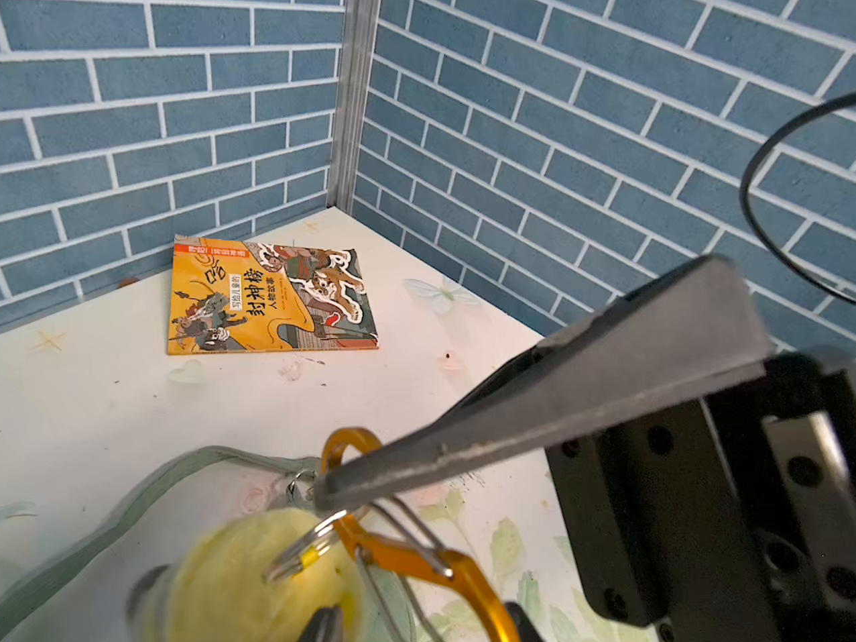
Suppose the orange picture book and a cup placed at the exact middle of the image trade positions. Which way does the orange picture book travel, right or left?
right
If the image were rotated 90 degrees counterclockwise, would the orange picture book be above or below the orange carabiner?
below
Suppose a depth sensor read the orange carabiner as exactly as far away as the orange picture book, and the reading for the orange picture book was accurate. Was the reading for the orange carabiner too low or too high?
too high
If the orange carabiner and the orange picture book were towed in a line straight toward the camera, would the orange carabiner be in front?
yes
